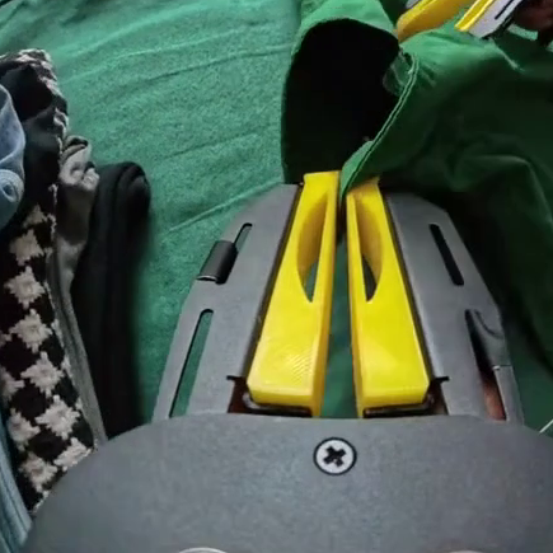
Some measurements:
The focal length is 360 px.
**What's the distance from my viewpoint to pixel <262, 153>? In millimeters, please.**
Its depth is about 321mm.

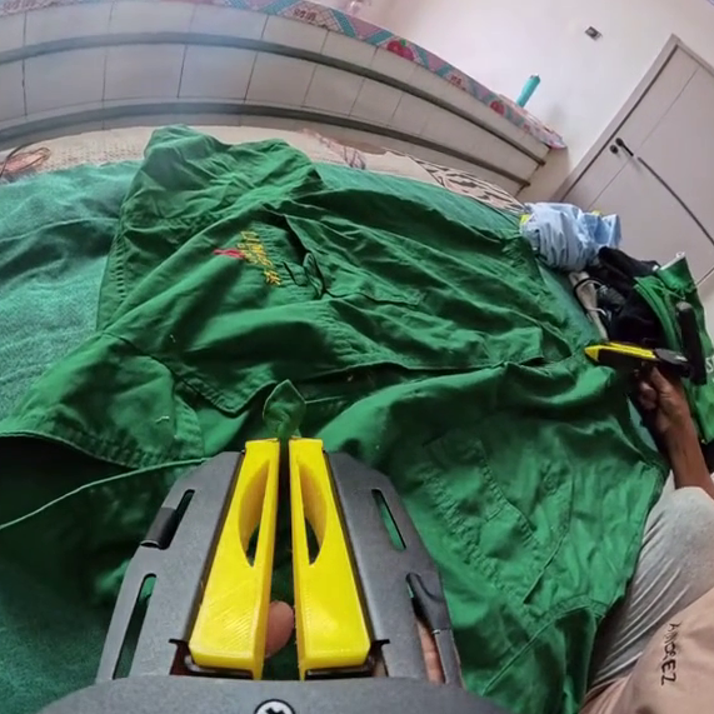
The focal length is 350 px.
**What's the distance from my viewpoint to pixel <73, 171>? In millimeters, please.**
Its depth is about 407mm.

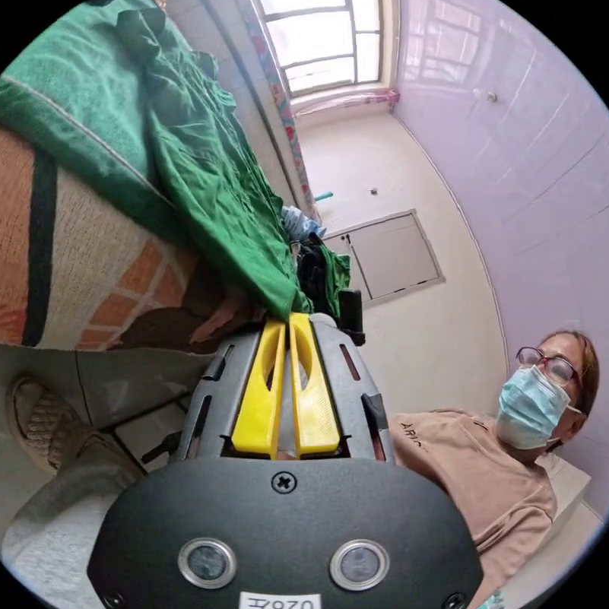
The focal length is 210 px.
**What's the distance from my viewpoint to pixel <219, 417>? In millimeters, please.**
Its depth is about 63mm.

